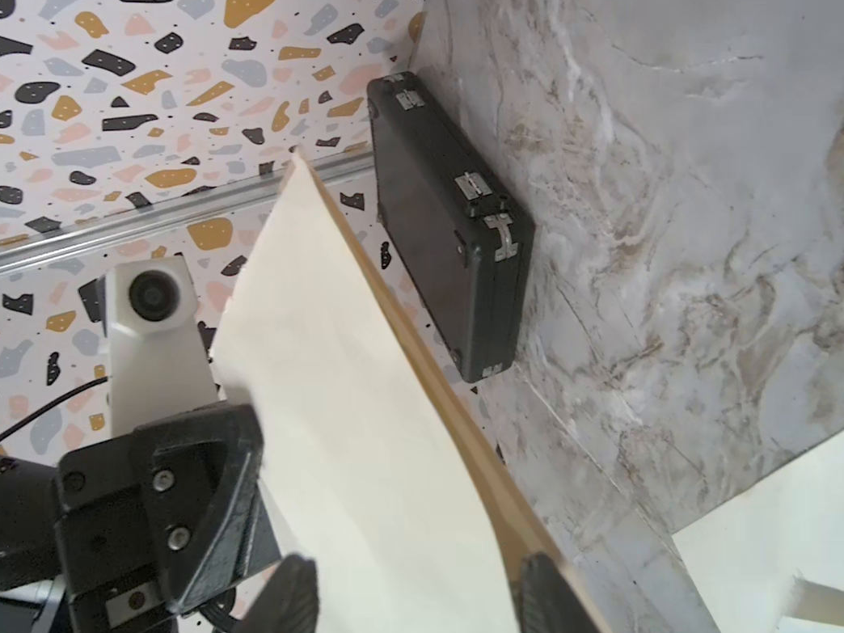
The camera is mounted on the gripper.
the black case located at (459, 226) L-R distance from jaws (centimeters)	right: 3
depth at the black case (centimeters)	48
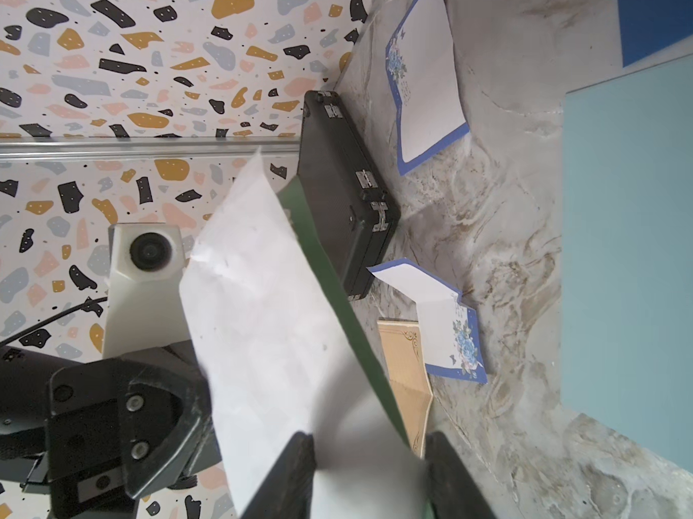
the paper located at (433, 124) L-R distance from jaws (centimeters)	right: 7
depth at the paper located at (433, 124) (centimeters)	38
